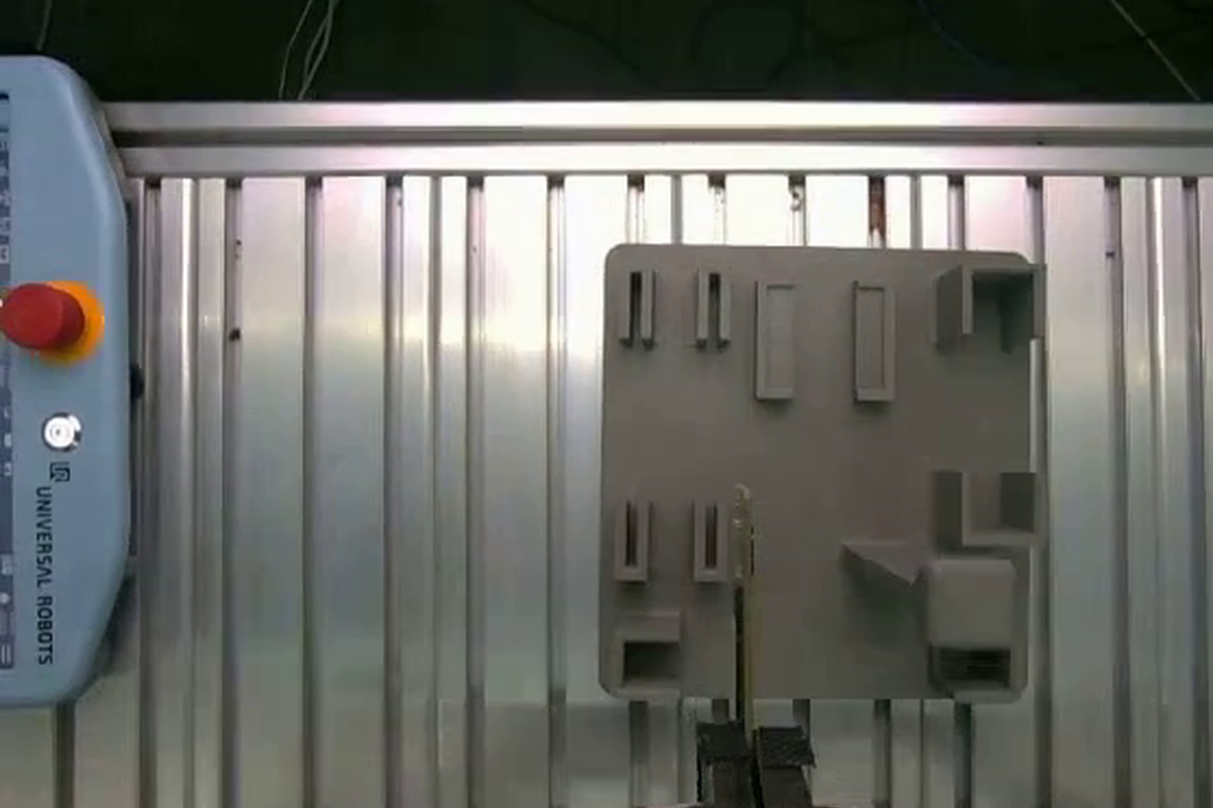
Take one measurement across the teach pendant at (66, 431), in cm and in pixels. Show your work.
Real size ~ 28.9 cm
Endpoints: (66, 66), (66, 700)
Size in the image = 700 - 66 = 634 px
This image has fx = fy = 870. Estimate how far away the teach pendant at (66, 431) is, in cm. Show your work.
Depth = focal length * real size / size in the image = 870 * 28.9 / 634 = 39.7 cm
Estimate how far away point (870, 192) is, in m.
0.431
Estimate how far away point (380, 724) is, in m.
0.418
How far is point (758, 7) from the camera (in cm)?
126.3
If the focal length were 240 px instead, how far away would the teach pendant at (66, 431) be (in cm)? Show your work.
Depth = focal length * real size / size in the image = 240 * 28.9 / 634 = 10.9 cm
